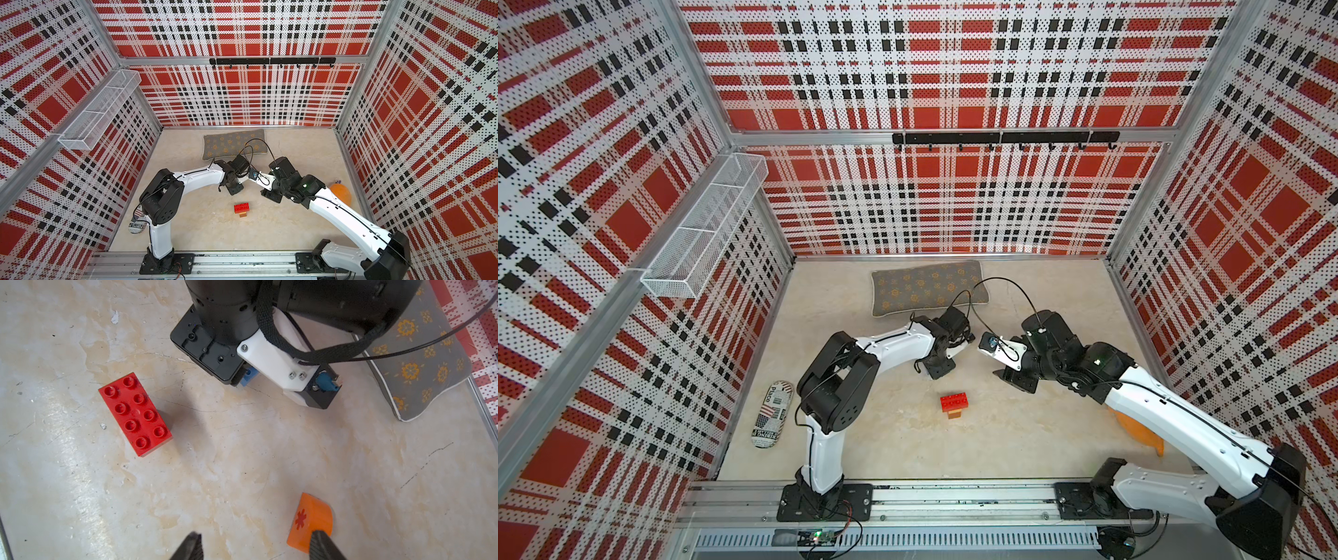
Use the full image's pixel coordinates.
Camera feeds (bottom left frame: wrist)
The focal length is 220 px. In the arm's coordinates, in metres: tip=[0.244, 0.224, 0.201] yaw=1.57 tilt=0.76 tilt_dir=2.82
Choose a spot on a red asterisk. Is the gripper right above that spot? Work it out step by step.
Red asterisk: pixel (300, 519)
Going straight down, the gripper lands at: (209, 506)
Error right in the image ≈ 0.112 m
Error up in the image ≈ -0.014 m
Image right, in the arm's axes = (cos(yaw), sin(yaw)) = (cos(1.57), sin(1.57)) = (0.001, 1.000)
Image up, in the arm's axes = (-sin(yaw), cos(yaw)) = (-1.000, 0.001)
Move = error right × image right + error up × image up = 0.112 × (0.001, 1.000) + (-0.014) × (-1.000, 0.001) = (0.014, 0.112) m
Goal = tip + move = (0.244, 0.224) + (0.014, 0.112) = (0.258, 0.336) m
Length of the move = √(0.014² + 0.112²) = 0.113 m
Lined up (within 0.02 m)? 0.113 ≥ 0.02, so no
